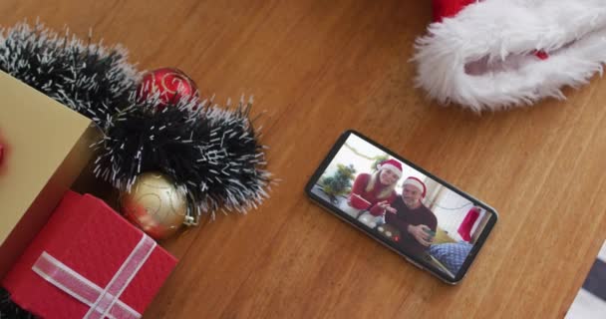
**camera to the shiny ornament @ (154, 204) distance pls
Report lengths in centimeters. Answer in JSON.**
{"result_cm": 75.5}

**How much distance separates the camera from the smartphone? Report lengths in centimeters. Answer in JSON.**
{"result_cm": 80.5}

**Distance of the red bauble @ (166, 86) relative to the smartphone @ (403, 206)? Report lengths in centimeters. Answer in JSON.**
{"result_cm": 24.3}

